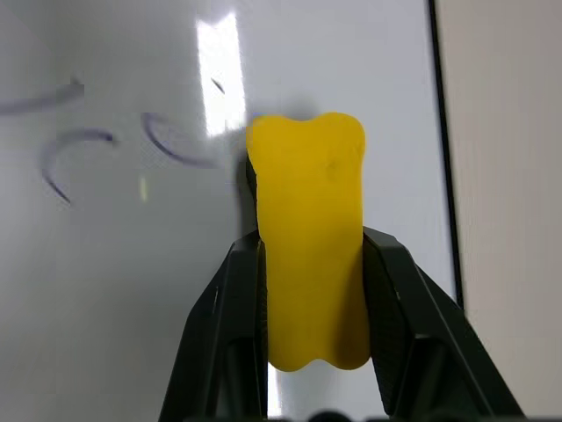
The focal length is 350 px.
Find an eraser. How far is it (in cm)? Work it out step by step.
Position in the image: (307, 237)
Edge pixels: (305, 120), (312, 360)
Size in pixels = √((312 − 305)² + (360 − 120)²) = 240 px
Real size ≈ 6.1 cm
Distance = focal length × real size ÷ size in pixels = 350 × 6.1 ÷ 240 = 8.9 cm
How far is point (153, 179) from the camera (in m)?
0.104
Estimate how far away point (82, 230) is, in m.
0.099
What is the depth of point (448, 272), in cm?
13.2
